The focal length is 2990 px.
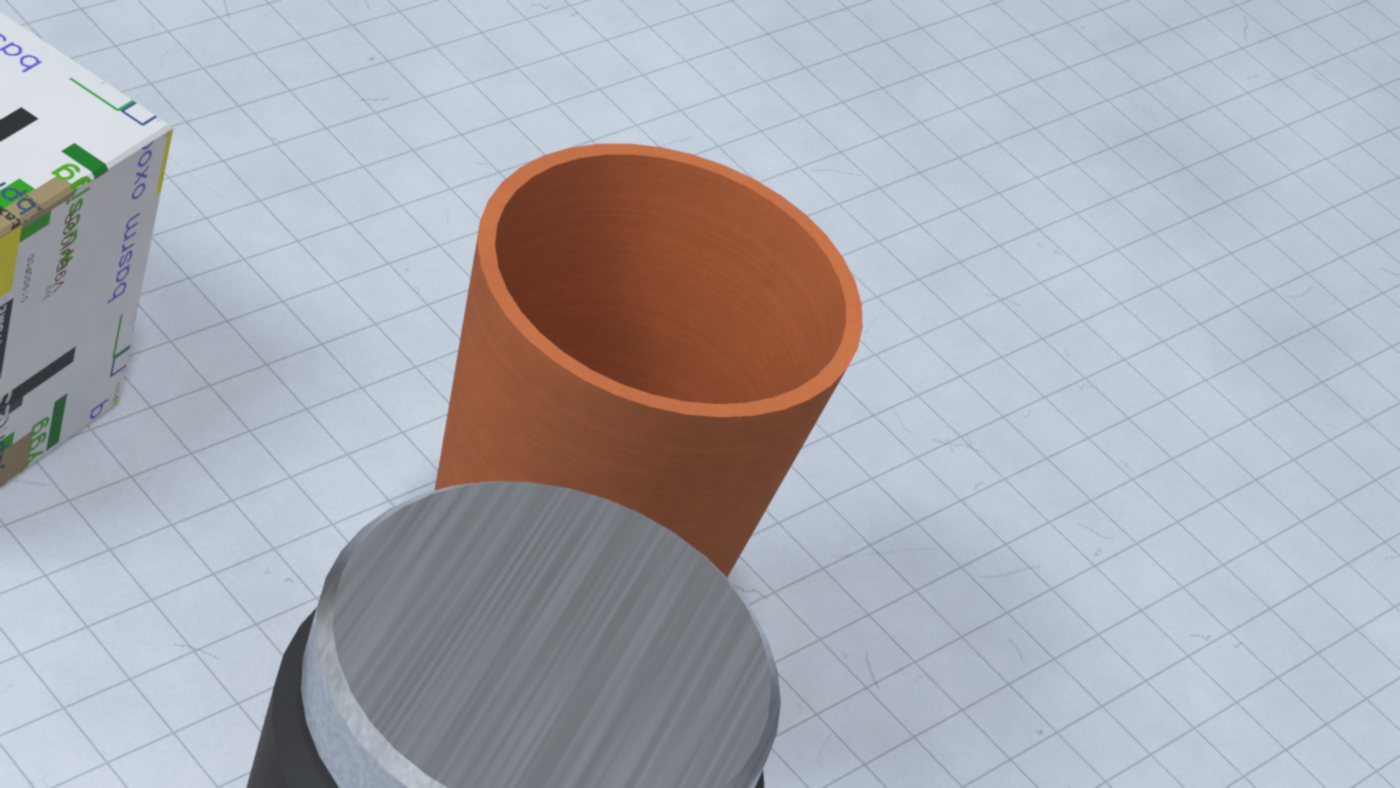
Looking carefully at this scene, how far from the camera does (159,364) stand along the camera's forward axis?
0.624m

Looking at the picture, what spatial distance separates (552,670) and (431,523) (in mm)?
30

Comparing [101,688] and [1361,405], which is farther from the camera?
[1361,405]

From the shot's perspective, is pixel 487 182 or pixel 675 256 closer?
pixel 675 256

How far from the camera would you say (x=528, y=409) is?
0.501m

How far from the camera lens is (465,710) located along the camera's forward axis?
15.82 inches

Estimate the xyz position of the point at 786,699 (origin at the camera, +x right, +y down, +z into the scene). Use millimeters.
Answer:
(17, 62, 604)

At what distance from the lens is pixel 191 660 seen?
1.869 feet

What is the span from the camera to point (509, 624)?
0.415 metres

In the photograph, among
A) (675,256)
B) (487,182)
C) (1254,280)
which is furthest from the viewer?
(1254,280)

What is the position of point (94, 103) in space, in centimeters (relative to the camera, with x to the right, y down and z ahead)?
(-11.4, -5.4, 56.1)

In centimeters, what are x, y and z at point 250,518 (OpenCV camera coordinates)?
(-9.0, 2.5, 60.0)

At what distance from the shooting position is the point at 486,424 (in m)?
0.513

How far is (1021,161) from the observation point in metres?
0.759

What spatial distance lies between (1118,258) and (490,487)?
339 mm

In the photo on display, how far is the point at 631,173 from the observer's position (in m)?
0.537

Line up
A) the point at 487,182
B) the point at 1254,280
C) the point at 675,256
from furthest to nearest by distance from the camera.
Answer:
the point at 1254,280
the point at 487,182
the point at 675,256

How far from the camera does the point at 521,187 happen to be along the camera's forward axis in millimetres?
520

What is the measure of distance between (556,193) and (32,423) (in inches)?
4.87

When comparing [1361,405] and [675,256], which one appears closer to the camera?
[675,256]

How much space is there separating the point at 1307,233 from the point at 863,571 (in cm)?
19.7

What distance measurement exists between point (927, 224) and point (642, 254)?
0.193 meters
